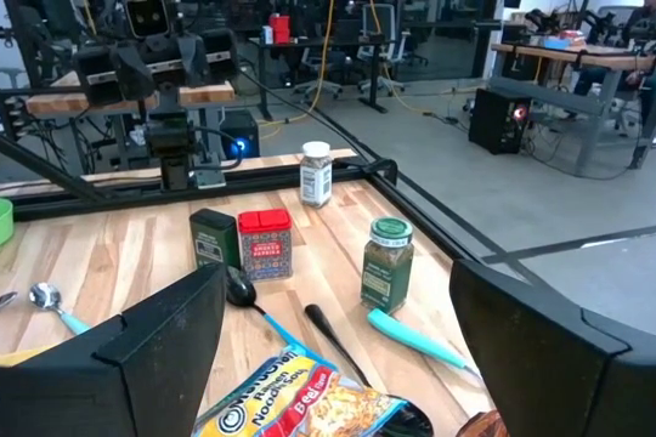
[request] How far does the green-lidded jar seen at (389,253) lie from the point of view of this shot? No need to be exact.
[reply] 42 cm
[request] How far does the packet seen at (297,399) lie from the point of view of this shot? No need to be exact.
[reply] 30 cm
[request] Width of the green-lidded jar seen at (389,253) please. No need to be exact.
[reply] 5 cm
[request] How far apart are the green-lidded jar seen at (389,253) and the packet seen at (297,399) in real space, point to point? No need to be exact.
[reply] 18 cm
